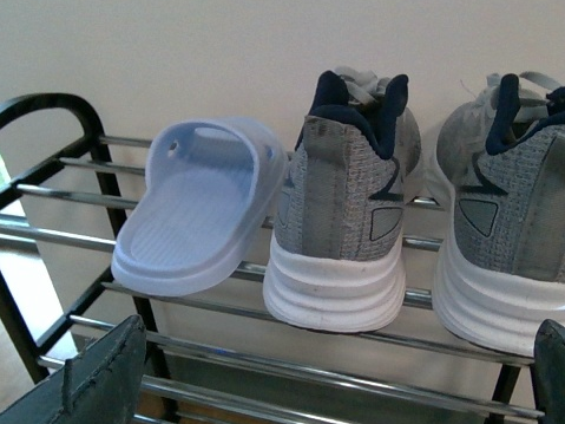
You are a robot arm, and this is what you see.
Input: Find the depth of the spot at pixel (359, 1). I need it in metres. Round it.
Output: 0.43 metres
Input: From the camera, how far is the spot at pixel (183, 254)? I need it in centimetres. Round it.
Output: 30 centimetres
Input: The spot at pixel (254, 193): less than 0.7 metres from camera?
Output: yes
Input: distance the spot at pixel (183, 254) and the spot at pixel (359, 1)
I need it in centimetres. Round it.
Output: 29 centimetres
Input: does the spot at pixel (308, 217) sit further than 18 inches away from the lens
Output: no
